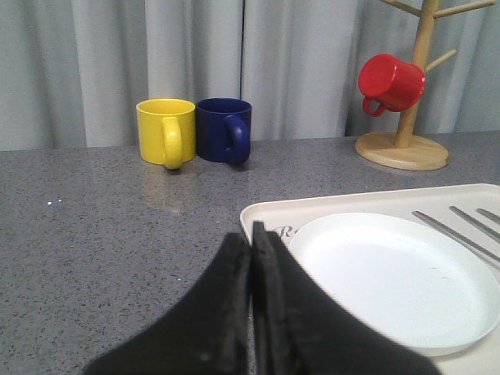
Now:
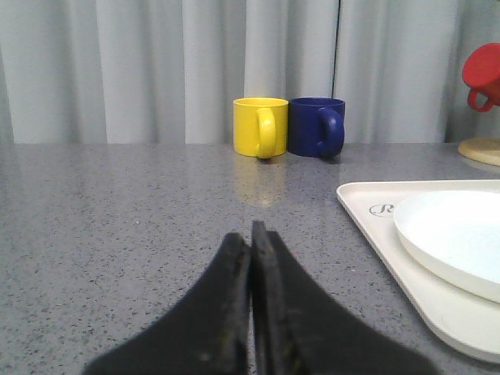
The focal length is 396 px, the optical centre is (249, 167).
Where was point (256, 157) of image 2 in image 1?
[164, 167]
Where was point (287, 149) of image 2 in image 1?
[196, 153]
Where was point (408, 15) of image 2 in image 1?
[311, 15]
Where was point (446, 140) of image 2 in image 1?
[345, 134]
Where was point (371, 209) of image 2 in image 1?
hidden
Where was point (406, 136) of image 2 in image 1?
[311, 131]
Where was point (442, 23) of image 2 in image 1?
[343, 24]
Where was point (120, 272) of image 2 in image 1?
[11, 350]
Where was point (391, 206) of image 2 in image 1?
[290, 229]
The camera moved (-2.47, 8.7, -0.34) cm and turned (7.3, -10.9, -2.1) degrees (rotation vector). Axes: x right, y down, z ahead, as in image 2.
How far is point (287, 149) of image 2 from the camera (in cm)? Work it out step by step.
Match in image 1: (196, 153)
Lens distortion: small
Corrected for the turn = (196, 153) rotated by (-7.3, 10.9, 2.1) degrees = (271, 203)
Parallax in y = 203 − 149 = 54 px
Pixels from centre = 203 − 167 = 36 px
Depth = (focal length × move down − pixels from centre × move ahead) / parallax = (396 × 8.7 − 36 × (-0.34)) / 54 = (3445.2 − (-12.24)) / 54 = 3457.44 / 54 = 64.0 cm
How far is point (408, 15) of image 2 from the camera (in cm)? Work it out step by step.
Match in image 1: (311, 15)
Lens distortion: small
Corrected for the turn = (311, 15) rotated by (-7.3, 10.9, 2.1) degrees = (392, 68)
Parallax in y = 68 − 15 = 53 px
Pixels from centre = 68 − 167 = -99 px
Depth = (focal length × move down − pixels from centre × move ahead) / parallax = (396 × 8.7 − (-99) × (-0.34)) / 53 = (3445.2 − 33.66) / 53 = 3411.54 / 53 = 64.4 cm
